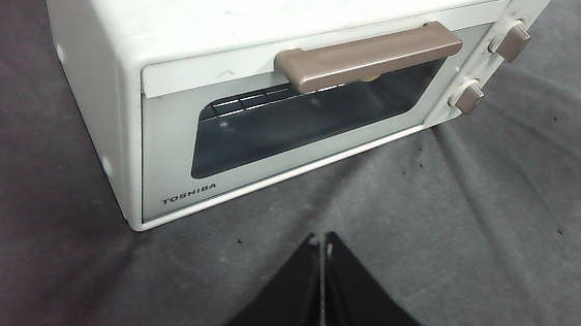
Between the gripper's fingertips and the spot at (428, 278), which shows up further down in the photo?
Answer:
The spot at (428, 278).
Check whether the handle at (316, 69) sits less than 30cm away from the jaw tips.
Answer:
Yes.
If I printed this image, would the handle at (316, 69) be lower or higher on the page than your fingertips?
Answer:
Higher.
